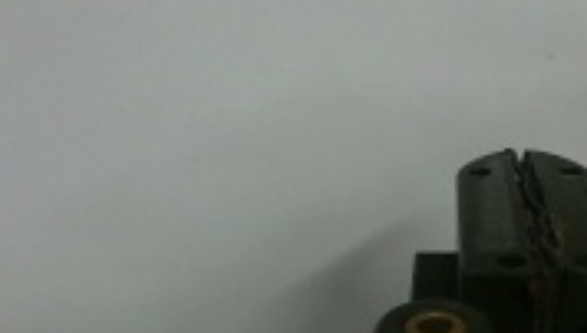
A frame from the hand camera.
Say the depth of point <103, 28>. Answer in inches. Just the number. 6.7
Tell me which of point <305, 308> and point <473, 222> is more distant from the lens. point <305, 308>
What's the 3D distance point <473, 222> to point <423, 67> in inches? Just the number. 3.0
Is point <423, 67> nearer to the camera than point <578, 196>, or the other way round? point <578, 196>
Point <173, 225> to point <305, 308>, how far in inches? Just the number. 1.2
If you measured straight from point <417, 130> to point <103, 28> with a ruler, what would you get in inches? Just the number. 2.9
Has point <417, 130> got more than 8.1 in of space between it and the camera? (yes/no) No.
